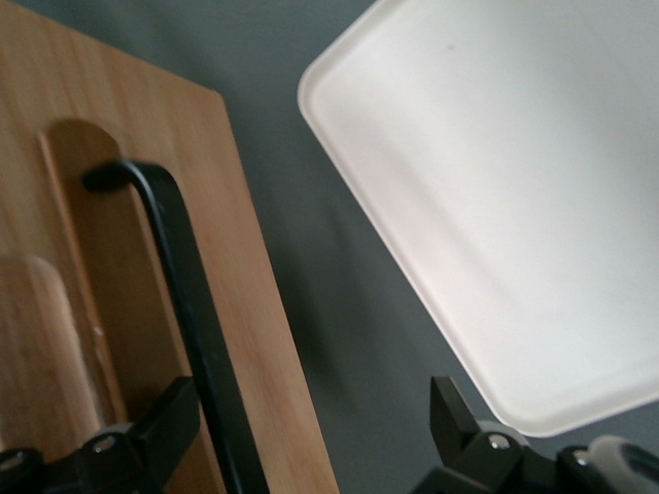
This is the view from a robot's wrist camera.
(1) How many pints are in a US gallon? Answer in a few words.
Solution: Eight pints.
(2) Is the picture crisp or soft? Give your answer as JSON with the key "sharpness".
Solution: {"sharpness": "soft"}
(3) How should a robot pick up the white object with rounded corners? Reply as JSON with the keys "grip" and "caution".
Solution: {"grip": "pinch it by its raised rim", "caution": "keep it level and avoid squeezing hard"}
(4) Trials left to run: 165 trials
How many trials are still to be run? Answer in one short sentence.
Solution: There are 165 trials left to run.
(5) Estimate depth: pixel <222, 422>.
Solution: 0.131 m
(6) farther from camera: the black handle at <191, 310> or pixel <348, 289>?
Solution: Pixel <348, 289>
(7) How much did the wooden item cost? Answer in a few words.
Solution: The photo can't tell us that.
